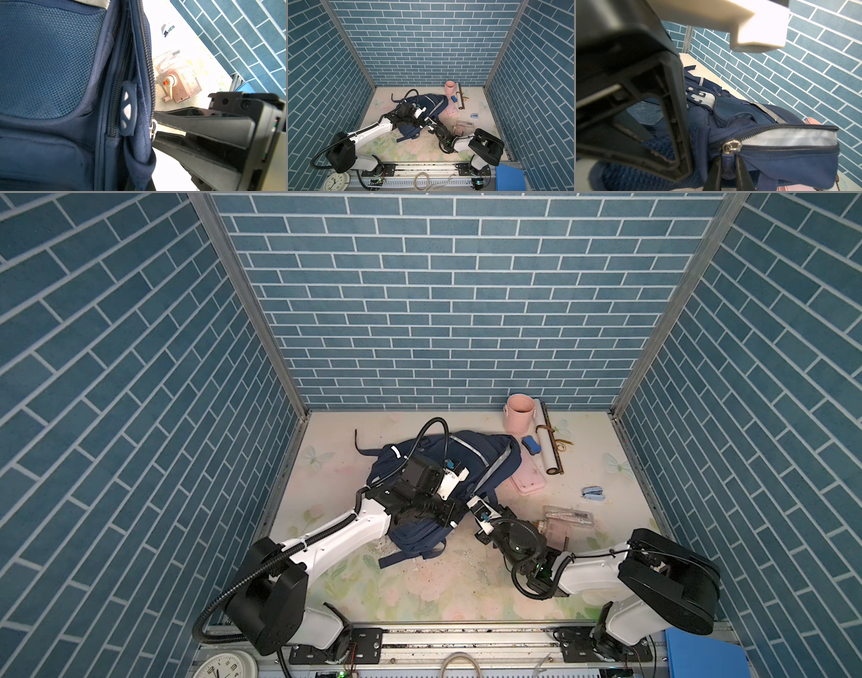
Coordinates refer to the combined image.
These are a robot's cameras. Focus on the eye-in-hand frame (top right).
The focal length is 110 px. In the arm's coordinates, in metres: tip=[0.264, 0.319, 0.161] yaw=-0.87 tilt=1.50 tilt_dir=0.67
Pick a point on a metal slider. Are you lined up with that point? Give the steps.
Metal slider: at (731, 147)
Going straight down, the gripper lands at: (725, 161)
Gap right in the picture ≈ -0.002 m
Gap up in the picture ≈ 0.003 m
Picture right, in the arm's axes = (cos(yaw), sin(yaw)) = (cos(-0.87), sin(-0.87)) = (0.645, -0.764)
Picture up, in the arm's axes = (-sin(yaw), cos(yaw)) = (0.764, 0.645)
Move = gap right * picture right + gap up * picture up = -0.002 * (0.645, -0.764) + 0.003 * (0.764, 0.645) = (0.001, 0.003) m
Target = tip + move = (0.264, 0.319) + (0.001, 0.003) = (0.265, 0.322) m
Length of the move = sqrt(0.001^2 + 0.003^2) = 0.003 m
Lined up (within 0.02 m)? 0.003 < 0.02, so yes
